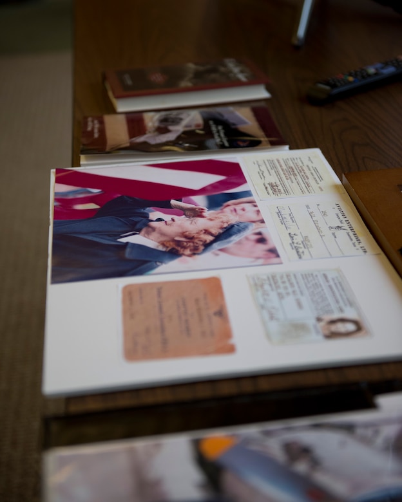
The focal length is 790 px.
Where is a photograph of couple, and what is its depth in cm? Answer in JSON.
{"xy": [155, 221], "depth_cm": 81.0}
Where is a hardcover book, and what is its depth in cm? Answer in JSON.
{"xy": [176, 132], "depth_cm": 96.6}
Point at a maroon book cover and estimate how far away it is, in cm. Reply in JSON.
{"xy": [183, 77], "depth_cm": 109.4}
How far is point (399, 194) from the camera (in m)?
0.826
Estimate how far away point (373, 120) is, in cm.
102.5
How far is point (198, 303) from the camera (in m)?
0.714
